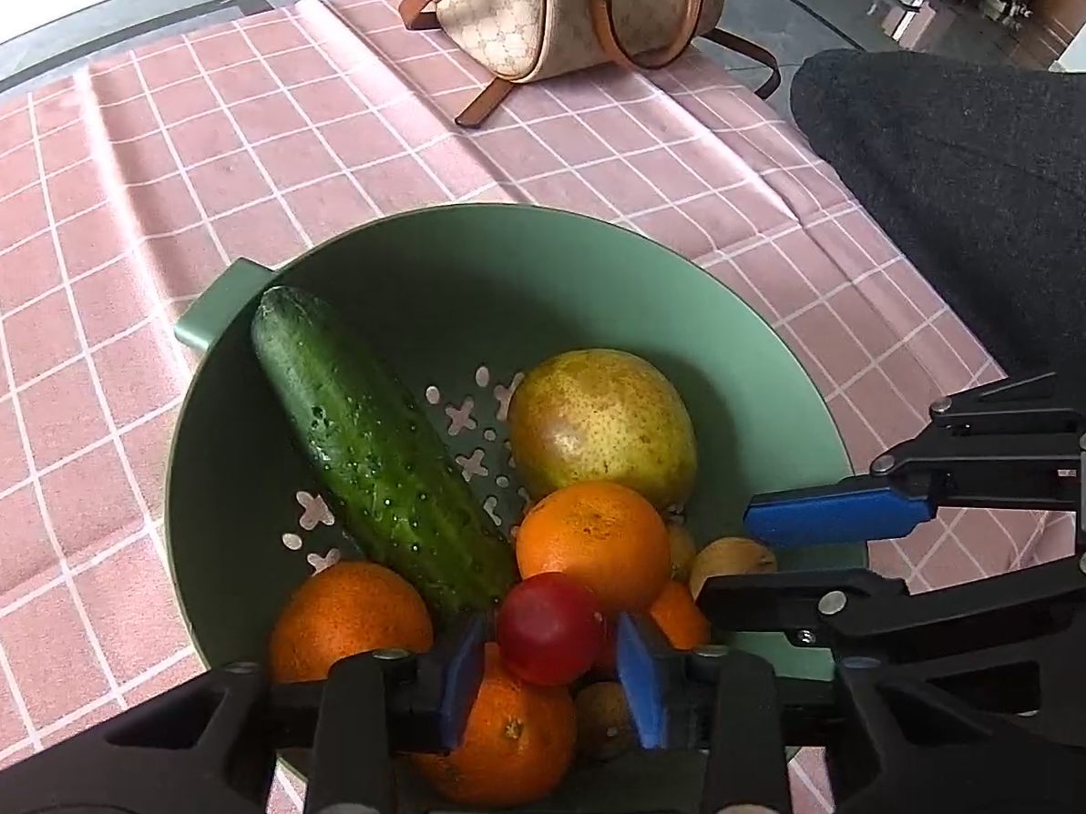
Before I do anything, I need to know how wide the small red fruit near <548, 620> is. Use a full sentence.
Edge to edge, the small red fruit near <548, 620> spans 0.025 metres.
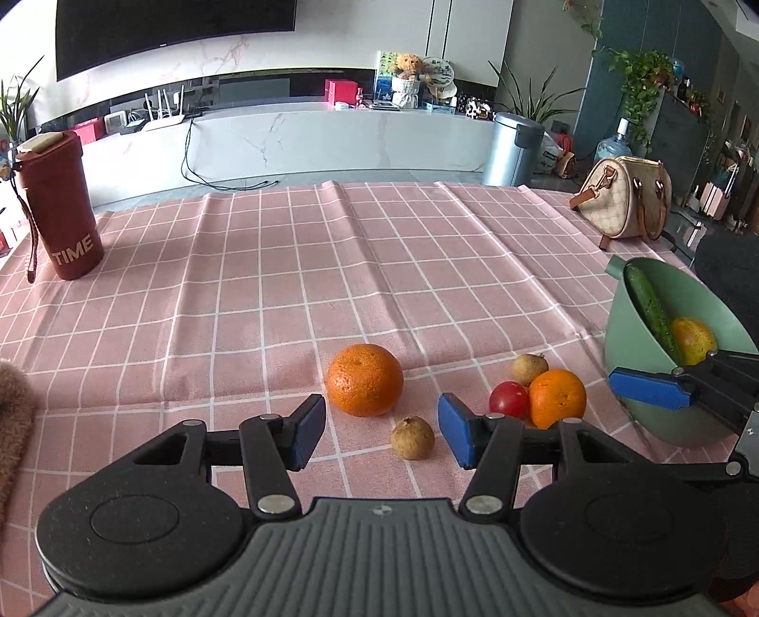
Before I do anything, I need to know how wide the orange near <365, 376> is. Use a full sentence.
Edge to edge, the orange near <365, 376> spans 0.046 metres.
